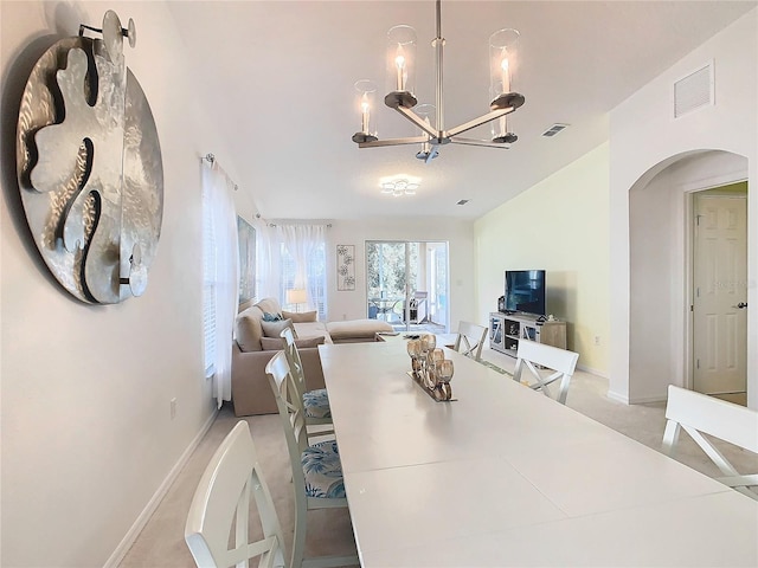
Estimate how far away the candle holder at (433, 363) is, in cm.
165.9
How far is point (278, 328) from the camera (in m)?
3.902
